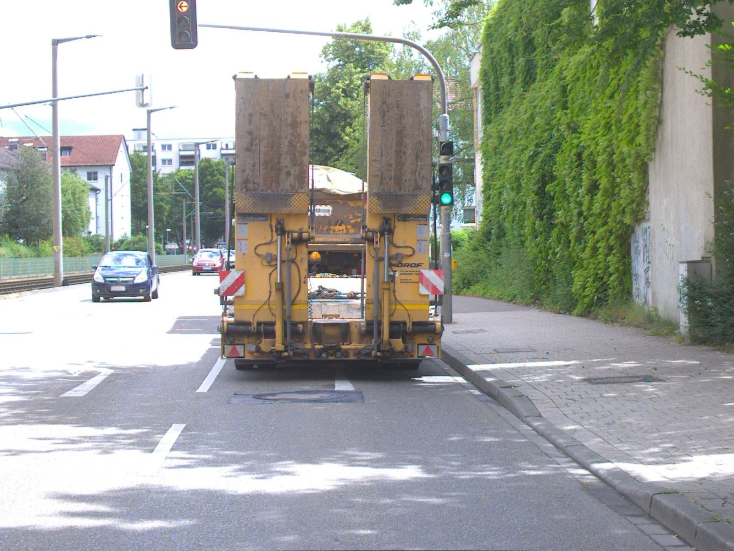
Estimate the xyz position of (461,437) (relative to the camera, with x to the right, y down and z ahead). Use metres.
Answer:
(0.79, 1.33, 13.05)

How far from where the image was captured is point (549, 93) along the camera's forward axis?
37262mm

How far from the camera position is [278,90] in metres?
17.2

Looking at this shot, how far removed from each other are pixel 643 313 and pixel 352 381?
9.09m

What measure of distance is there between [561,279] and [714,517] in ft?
83.3

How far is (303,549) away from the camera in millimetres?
8111

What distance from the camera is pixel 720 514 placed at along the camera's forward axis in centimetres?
858

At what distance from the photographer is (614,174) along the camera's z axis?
27.8 meters

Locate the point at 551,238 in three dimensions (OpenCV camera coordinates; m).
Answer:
(4.00, -0.79, 33.96)

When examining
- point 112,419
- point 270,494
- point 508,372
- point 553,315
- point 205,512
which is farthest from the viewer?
point 553,315

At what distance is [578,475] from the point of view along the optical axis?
10.9m

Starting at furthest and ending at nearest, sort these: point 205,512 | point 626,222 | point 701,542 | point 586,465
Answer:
1. point 626,222
2. point 586,465
3. point 205,512
4. point 701,542

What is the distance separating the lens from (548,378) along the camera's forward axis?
1720cm

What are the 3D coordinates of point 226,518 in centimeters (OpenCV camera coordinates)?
(-82, 140, 912)

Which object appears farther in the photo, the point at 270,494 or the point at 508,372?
the point at 508,372

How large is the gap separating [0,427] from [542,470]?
5.05 metres

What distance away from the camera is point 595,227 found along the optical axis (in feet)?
96.7

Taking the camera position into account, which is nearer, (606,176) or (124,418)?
(124,418)

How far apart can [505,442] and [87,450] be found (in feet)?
10.9

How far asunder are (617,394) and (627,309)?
1213cm

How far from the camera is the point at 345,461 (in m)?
11.6

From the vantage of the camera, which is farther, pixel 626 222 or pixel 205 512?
pixel 626 222

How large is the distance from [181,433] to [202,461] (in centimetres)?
182
